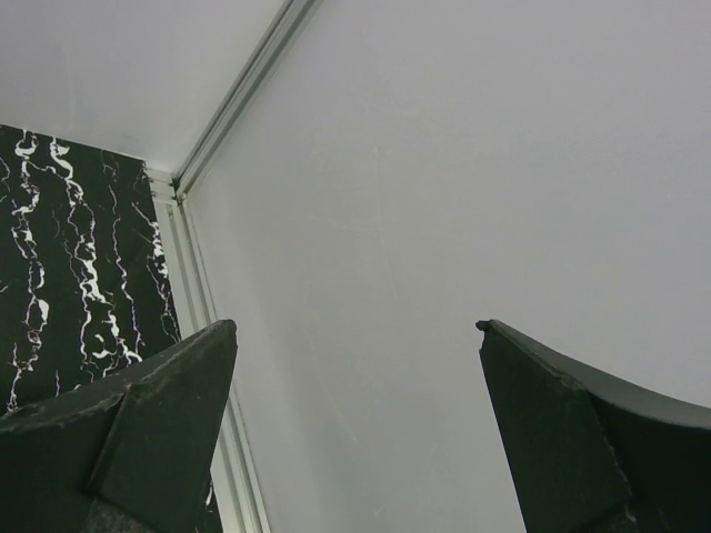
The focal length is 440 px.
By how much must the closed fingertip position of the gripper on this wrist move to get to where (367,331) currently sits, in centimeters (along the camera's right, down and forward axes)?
(1.0, 4.5, 32.1)

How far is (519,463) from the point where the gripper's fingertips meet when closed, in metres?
0.06

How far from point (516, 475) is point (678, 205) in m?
0.27

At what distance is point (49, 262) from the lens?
0.51 m

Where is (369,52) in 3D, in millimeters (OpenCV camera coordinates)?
(11, -249, 492)

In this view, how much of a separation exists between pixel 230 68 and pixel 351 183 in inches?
11.49

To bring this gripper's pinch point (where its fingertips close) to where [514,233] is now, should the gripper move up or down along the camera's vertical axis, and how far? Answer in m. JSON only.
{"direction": "up", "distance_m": 0.051}

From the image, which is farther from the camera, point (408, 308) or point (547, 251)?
point (408, 308)

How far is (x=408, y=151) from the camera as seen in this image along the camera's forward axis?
0.45 metres

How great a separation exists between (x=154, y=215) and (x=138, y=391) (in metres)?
0.64

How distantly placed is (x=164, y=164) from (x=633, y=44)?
0.67 metres

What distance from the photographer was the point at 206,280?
68.3cm

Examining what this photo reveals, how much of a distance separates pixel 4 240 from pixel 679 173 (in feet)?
2.15

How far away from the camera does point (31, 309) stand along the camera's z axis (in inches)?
18.47

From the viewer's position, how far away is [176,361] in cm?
10.4

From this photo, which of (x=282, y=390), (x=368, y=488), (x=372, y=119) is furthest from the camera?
(x=282, y=390)

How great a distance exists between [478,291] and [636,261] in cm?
12.3

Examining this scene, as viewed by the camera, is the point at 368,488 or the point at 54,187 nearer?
the point at 368,488

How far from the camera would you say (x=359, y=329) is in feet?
1.57

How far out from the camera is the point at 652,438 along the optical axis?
61 mm

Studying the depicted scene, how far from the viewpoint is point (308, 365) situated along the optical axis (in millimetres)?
529

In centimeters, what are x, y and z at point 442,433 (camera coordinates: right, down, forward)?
(7.6, 15.0, 40.0)

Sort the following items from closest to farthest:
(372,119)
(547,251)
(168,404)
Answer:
(168,404) < (547,251) < (372,119)

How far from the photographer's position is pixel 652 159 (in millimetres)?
302

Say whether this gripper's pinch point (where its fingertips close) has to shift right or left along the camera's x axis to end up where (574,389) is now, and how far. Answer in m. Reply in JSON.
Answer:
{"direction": "right", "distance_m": 0.044}

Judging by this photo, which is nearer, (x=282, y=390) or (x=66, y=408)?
(x=66, y=408)

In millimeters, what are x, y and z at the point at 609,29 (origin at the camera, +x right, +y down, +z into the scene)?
(189, -184, 326)
